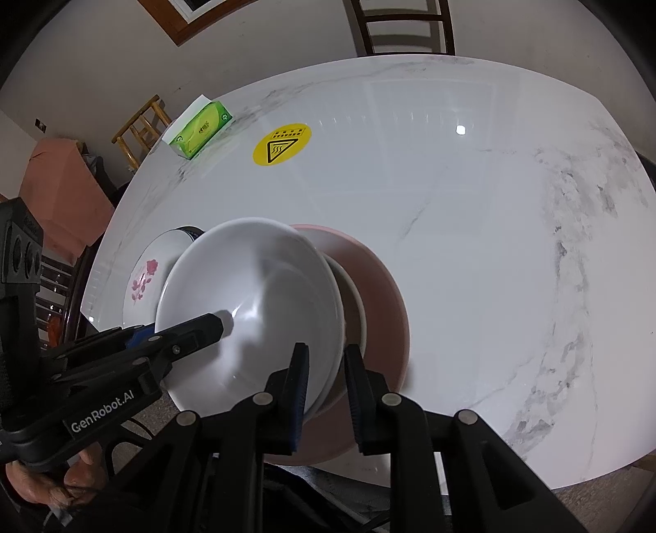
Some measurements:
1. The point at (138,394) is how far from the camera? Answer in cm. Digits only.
7
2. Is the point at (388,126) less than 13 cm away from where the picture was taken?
no
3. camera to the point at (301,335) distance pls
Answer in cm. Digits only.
15
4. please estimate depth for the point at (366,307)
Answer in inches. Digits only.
5
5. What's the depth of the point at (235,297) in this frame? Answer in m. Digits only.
0.16
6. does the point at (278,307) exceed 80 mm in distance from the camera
yes
